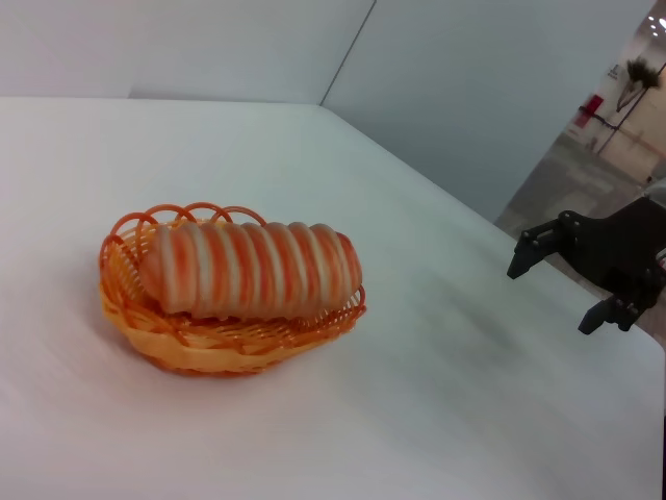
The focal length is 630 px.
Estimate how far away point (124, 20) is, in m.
0.554
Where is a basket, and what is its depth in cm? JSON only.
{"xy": [183, 344], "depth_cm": 31.6}
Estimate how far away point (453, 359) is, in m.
0.505
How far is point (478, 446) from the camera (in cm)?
42.3
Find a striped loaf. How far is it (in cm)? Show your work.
Pixel: (276, 270)
Edge pixels: (139, 269), (360, 271)
Apparent span = √((360 - 139)² + (271 - 269)²) = 221 px
Physical span ≈ 14.0 cm
Distance = focal length · physical span / apparent span = 630 · 14.0 / 221 = 39.9 cm
